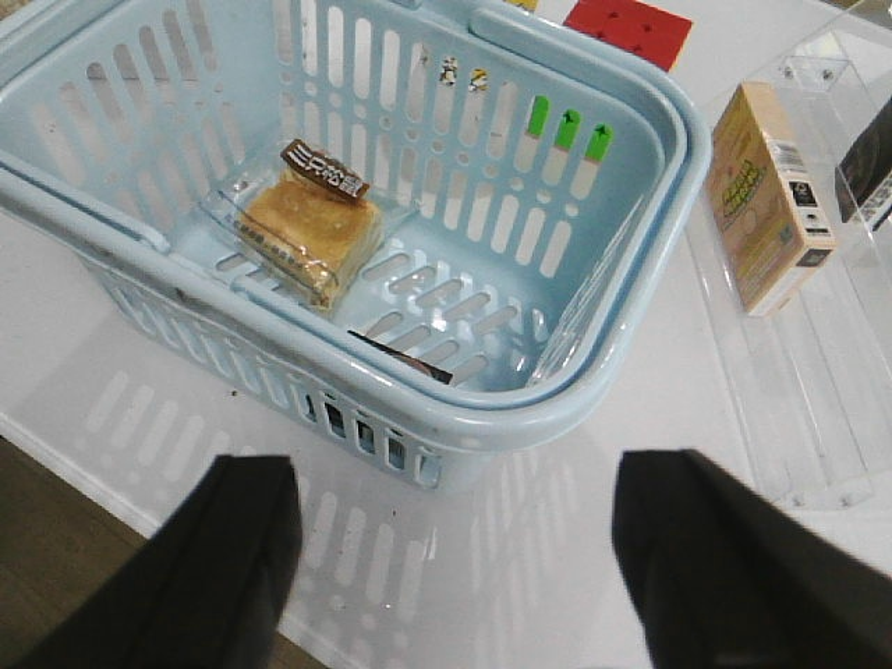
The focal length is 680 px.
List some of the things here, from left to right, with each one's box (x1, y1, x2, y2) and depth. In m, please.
light blue plastic basket: [0, 0, 709, 488]; 0.407 m
black object: [13, 456, 301, 669]; 0.081 m
packaged brown pastry: [237, 170, 383, 309]; 0.441 m
black object: [348, 330, 453, 385]; 0.418 m
green object: [527, 96, 613, 162]; 0.381 m
black object: [613, 450, 892, 669]; 0.083 m
orange cardboard box: [707, 82, 836, 316]; 0.471 m
black object: [835, 99, 892, 230]; 0.450 m

